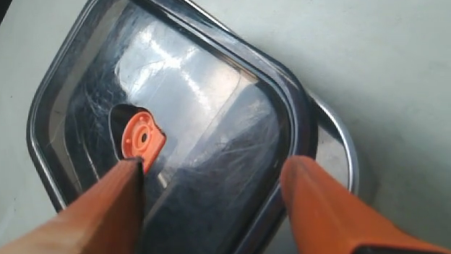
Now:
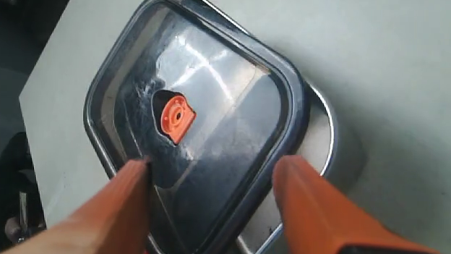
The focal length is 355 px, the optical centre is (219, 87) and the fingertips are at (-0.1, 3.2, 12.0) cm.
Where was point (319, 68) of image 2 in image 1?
[313, 72]
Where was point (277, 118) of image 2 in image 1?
[274, 139]
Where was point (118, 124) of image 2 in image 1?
[69, 146]
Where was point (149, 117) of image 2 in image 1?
[107, 139]
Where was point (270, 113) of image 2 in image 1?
[264, 132]
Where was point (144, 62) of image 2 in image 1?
[99, 68]
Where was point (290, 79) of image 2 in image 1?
[287, 89]
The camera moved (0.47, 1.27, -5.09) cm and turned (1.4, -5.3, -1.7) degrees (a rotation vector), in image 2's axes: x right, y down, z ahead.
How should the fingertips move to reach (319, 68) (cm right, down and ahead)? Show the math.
In image 1: (313, 72)
Lens distortion: small
Corrected for the turn = (313, 72) rotated by (-1.4, 5.3, 1.7) degrees = (349, 84)
Disparity in x = 349 - 319 = 30 px
Pixels from centre = 349 - 219 = 130 px
Depth = (focal length * move right - pixels from centre * move ahead) / disparity = (355 * 0.47 - 130 * (-5.09)) / 30 = (166.85 - (-661.7)) / 30 = 828.55 / 30 = 27.6 cm
Right of the camera = (x - centre x) * depth / focal length = (319 - 219) * 27.6 / 355 = 7.8 cm
Down from the camera = (y - centre y) * depth / focal length = (68 - 87) * 27.6 / 355 = -1.5 cm
From the fingertips = (right, down, depth) - fingertips = (7.8, -1.5, 27.6) - (-0.1, 3.2, 12.0) = (7.9, -4.7, 15.6) cm
Between the fingers? no
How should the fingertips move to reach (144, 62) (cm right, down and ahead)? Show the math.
In image 1: (99, 68)
Lens distortion: small
Corrected for the turn = (99, 68) rotated by (-1.4, 5.3, 1.7) degrees = (135, 74)
Disparity in y = 74 - 62 = 12 px
Pixels from centre = 74 - 87 = -13 px
Depth = (focal length * move down - pixels from centre * move ahead) / disparity = (355 * 1.27 - (-13) * (-5.09)) / 12 = (450.85 - 66.17) / 12 = 384.68 / 12 = 32.1 cm
Right of the camera = (x - centre x) * depth / focal length = (144 - 219) * 32.1 / 355 = -6.8 cm
Down from the camera = (y - centre y) * depth / focal length = (62 - 87) * 32.1 / 355 = -2.3 cm
From the fingertips = (right, down, depth) - fingertips = (-6.8, -2.3, 32.1) - (-0.1, 3.2, 12.0) = (-6.7, -5.5, 20.1) cm
Between the fingers? no
